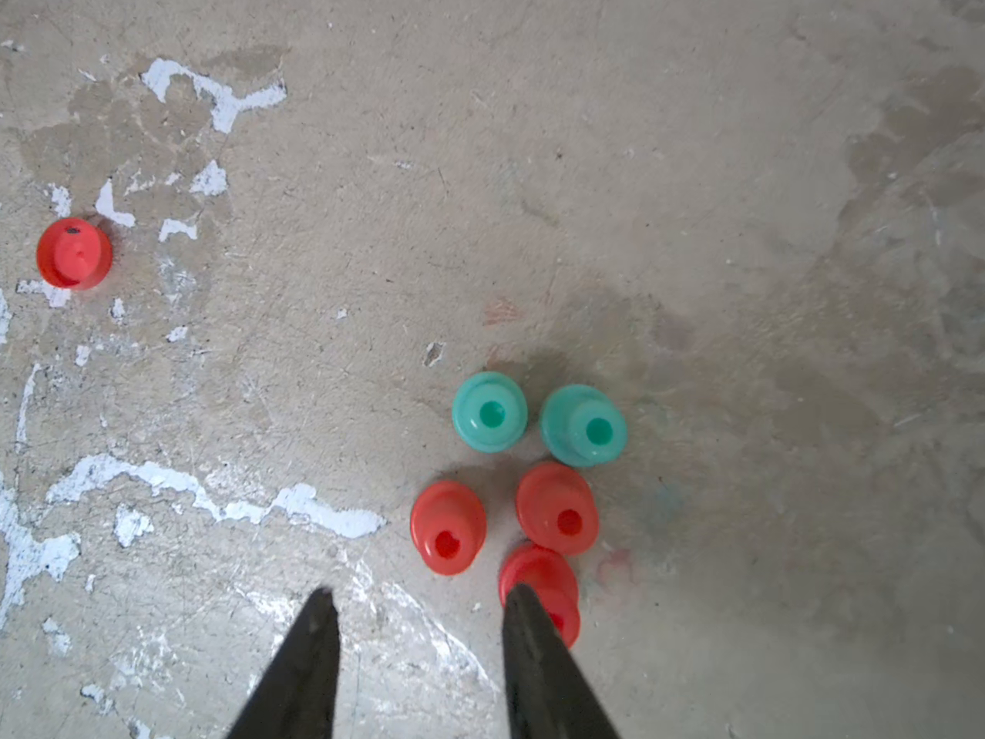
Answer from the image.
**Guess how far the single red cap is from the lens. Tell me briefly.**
Approximately 209 millimeters.

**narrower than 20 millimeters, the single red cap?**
no

